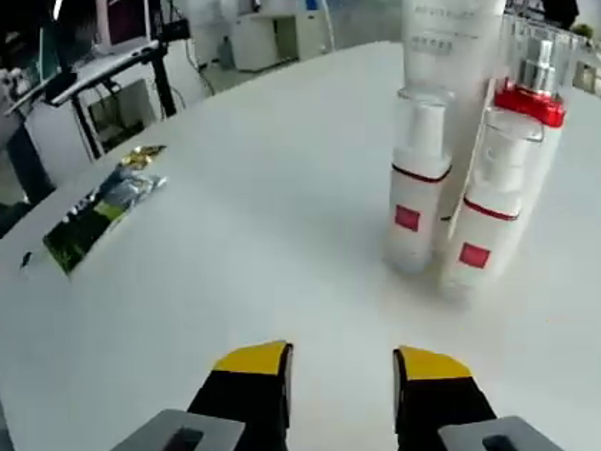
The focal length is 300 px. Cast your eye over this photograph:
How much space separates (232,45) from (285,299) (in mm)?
3911

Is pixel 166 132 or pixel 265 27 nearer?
pixel 166 132

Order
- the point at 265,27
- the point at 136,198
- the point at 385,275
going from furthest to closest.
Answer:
the point at 265,27, the point at 136,198, the point at 385,275

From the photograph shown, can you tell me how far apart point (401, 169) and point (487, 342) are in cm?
11.6

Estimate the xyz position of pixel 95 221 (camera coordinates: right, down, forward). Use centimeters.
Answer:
(-23.0, -0.1, 28.1)

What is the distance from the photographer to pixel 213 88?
9.994 feet

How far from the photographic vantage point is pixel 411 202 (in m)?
0.151

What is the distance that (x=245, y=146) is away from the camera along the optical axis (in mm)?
354

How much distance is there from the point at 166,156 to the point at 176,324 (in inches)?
10.13

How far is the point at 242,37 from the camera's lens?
121.60 inches

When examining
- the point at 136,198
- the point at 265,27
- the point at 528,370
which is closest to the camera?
the point at 528,370

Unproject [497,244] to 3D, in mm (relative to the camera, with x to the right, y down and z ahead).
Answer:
(94, 10, 123)

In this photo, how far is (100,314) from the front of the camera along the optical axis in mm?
196

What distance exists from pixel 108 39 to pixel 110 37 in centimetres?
2.5

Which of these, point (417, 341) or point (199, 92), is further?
point (199, 92)

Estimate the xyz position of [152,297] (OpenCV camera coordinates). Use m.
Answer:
(-0.113, 0.054, 0.206)

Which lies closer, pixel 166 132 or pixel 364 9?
pixel 166 132

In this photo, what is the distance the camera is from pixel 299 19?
2393mm

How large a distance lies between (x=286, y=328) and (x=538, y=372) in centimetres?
15.8

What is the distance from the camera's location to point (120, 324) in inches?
7.43

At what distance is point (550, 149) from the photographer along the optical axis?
0.105m

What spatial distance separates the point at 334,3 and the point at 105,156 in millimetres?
929

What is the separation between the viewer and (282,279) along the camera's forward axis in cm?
20.5
